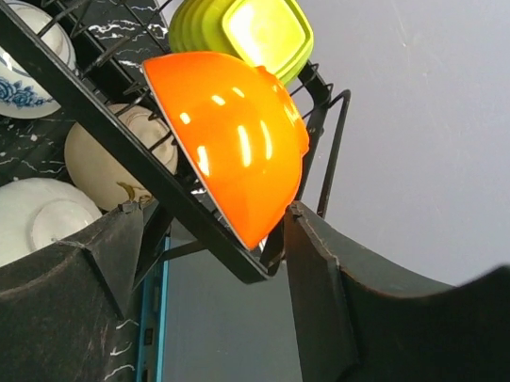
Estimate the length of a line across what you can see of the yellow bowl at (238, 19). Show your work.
Actual span ≈ 9.4 cm
Opposite edges: (184, 0), (313, 37)
Span in the image = √((313 − 184)² + (37 − 0)²) = 134 px
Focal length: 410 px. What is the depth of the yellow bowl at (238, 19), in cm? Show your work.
Distance from the camera = focal length × actual span ÷ span in the image = 410 × 9.4 ÷ 134 = 28.8 cm
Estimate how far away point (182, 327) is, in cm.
40.9
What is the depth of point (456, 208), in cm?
47.3
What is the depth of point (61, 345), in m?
0.08
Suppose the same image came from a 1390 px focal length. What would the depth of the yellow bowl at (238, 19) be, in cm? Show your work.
Distance from the camera = focal length × actual span ÷ span in the image = 1390 × 9.4 ÷ 134 = 97.5 cm
